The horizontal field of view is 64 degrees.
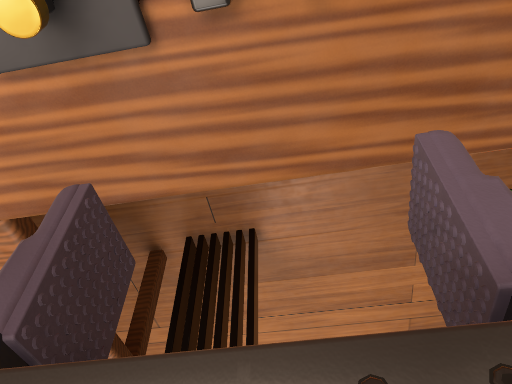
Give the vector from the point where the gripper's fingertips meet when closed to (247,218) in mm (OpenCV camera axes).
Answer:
(-32, 95, 1411)

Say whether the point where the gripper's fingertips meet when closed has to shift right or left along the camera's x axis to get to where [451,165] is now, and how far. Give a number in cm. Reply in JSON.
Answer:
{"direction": "right", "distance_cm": 4.7}

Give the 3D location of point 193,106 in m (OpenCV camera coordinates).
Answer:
(-0.057, -0.078, 0.373)

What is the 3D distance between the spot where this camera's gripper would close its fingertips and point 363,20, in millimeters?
252

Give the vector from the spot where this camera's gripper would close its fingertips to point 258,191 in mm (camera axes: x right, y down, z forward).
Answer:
(9, -6, 1326)

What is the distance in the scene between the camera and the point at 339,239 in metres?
1.613

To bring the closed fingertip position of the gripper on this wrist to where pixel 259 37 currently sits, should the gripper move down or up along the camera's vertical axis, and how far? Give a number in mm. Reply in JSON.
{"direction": "up", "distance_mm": 129}

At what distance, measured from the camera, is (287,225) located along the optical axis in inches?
61.61

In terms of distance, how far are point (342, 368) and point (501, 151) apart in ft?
4.960

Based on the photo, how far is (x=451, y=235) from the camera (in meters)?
0.093

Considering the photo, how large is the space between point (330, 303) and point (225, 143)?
163.1 cm

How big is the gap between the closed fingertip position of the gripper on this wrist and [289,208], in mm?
1384

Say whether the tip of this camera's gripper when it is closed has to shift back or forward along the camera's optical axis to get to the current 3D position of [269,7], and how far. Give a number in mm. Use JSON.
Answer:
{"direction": "forward", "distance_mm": 187}

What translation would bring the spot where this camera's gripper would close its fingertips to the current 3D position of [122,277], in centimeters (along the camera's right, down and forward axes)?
(-4.5, 2.4, 0.5)

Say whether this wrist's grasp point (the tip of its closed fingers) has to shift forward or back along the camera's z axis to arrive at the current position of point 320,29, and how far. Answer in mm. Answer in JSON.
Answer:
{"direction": "forward", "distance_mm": 197}

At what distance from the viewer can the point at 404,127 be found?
38.6 cm

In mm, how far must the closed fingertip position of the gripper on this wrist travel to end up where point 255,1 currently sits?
238

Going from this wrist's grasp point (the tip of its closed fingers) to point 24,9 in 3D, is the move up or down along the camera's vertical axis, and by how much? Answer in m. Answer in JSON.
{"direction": "up", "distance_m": 0.126}

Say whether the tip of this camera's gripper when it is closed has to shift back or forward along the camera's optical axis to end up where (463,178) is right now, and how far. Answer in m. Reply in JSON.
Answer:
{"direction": "back", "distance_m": 0.036}

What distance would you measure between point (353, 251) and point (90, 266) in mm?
1616
